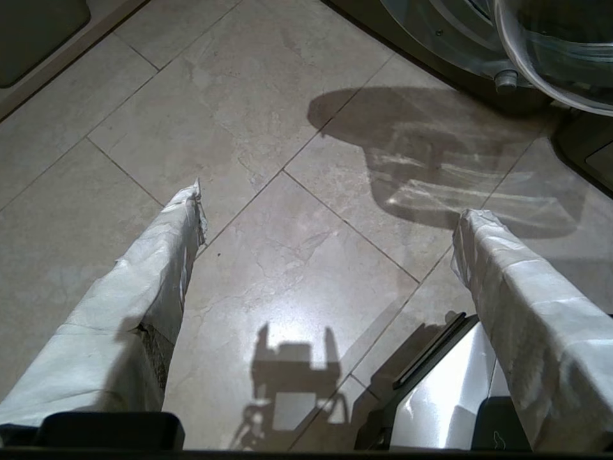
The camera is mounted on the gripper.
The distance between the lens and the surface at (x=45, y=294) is 0.74 metres.
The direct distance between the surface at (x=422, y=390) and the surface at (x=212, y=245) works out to 0.46 metres.
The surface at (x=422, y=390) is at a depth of 0.47 metres.
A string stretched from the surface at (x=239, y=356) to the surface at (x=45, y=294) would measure 0.37 metres.
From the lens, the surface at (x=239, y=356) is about 0.72 metres away.
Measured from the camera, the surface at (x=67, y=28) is 0.80 metres away.
